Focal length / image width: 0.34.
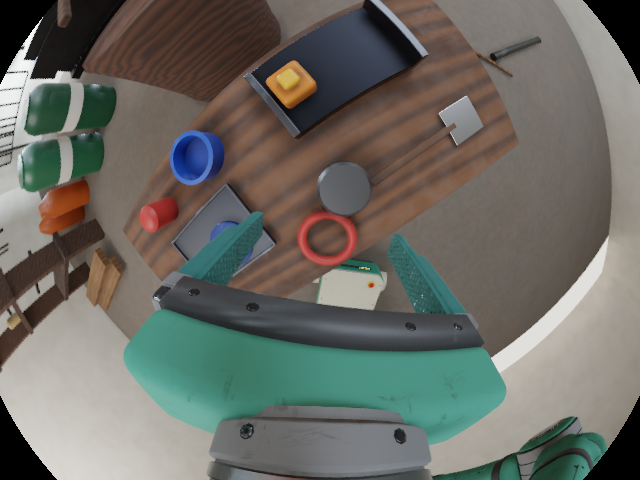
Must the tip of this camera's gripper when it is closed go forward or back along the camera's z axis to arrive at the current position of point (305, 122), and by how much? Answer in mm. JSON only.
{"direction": "forward", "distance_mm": 104}

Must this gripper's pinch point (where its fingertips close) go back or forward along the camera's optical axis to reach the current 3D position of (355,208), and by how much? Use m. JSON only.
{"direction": "forward", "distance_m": 0.131}

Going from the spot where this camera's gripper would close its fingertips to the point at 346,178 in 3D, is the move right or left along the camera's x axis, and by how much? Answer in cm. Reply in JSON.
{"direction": "right", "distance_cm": 3.3}

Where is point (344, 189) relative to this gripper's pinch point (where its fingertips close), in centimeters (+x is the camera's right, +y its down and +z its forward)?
(3.1, -7.3, 11.9)

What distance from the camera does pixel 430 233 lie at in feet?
4.187

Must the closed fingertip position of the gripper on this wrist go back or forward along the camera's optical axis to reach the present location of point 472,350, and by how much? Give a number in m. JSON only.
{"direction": "back", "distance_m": 0.149}

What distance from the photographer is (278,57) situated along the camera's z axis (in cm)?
26.4

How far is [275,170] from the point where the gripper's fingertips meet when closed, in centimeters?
23.2

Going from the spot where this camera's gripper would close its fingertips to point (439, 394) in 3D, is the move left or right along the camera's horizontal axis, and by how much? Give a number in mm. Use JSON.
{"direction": "right", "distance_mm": 27}

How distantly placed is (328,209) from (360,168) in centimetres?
8.3

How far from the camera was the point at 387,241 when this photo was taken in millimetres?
1312

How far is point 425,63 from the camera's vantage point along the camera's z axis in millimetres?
279

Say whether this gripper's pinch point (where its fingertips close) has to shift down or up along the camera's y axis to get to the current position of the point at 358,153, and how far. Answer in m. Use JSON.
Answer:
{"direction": "up", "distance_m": 0.151}

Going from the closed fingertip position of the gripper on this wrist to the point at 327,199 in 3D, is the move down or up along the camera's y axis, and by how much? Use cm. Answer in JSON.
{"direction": "up", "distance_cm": 5.8}

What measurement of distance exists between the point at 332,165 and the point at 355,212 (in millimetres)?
84

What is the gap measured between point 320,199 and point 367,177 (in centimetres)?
8.2

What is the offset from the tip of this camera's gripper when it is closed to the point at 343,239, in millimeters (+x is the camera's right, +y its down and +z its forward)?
(40, 5, 223)

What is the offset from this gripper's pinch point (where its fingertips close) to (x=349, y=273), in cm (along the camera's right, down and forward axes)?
(15.4, 18.9, 95.0)

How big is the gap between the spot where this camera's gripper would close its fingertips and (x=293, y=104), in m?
0.227

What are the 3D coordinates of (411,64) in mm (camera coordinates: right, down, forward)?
(157, -301, 257)
